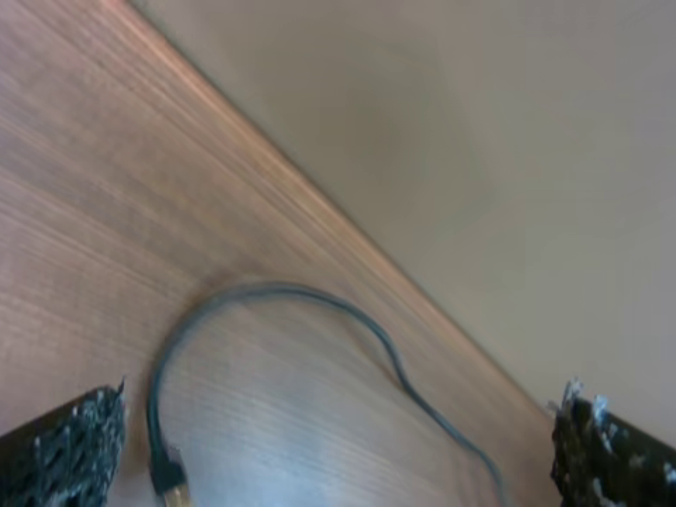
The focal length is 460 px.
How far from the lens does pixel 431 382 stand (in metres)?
0.411

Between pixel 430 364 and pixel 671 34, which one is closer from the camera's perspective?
pixel 671 34

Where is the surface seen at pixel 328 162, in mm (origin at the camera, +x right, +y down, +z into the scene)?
(-6, -58, 292)

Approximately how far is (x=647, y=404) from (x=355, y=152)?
40.7 cm

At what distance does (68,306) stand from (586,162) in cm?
25.2

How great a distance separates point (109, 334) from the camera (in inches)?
8.76

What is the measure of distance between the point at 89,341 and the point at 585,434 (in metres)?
0.210

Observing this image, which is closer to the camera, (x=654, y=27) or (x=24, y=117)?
(x=654, y=27)

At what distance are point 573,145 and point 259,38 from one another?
0.158 metres

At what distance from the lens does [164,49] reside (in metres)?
0.249

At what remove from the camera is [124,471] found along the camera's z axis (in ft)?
0.734

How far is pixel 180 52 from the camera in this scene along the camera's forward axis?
253 millimetres

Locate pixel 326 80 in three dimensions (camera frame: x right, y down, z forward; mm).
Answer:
(-6, -88, 233)

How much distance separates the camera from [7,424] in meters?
0.193

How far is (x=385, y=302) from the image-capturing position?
370 mm

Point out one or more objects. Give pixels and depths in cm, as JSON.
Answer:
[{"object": "gold-tipped plug", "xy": [173, 482], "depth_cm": 22.7}, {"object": "wooden table", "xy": [359, 254], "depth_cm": 35.2}]

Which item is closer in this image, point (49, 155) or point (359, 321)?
point (49, 155)

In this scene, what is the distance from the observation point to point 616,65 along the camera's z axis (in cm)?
16.9
